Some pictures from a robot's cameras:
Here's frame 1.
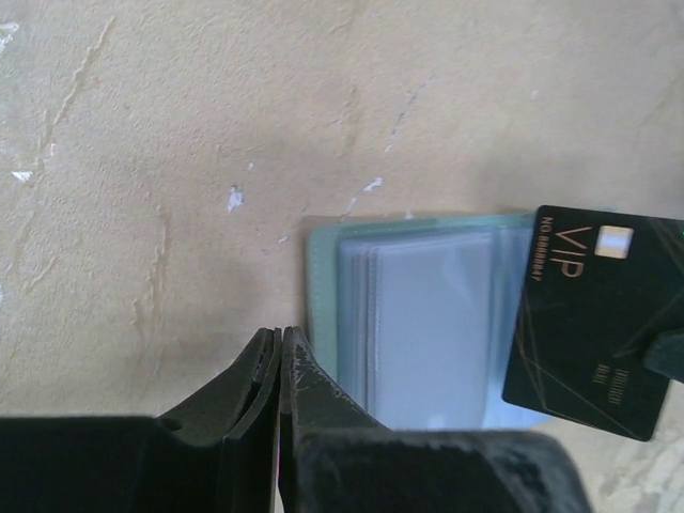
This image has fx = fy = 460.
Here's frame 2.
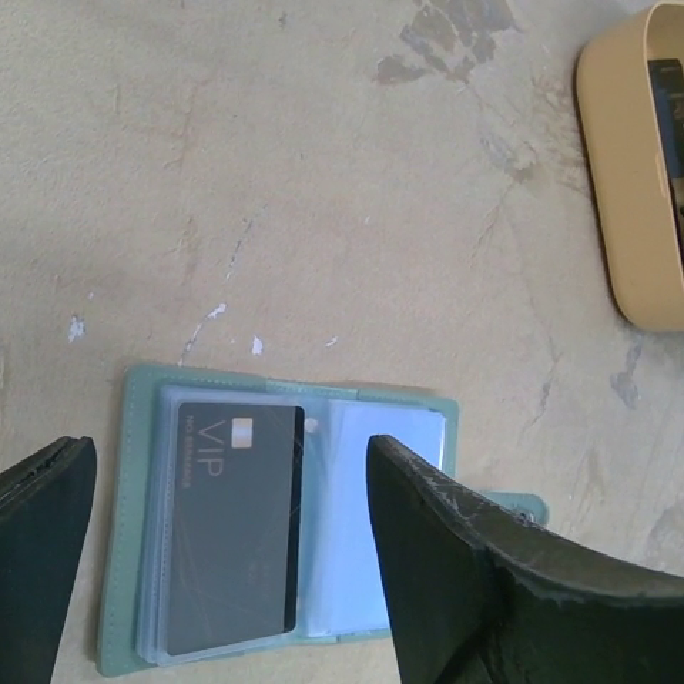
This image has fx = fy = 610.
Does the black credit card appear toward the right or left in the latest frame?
left

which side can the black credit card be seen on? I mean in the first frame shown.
right

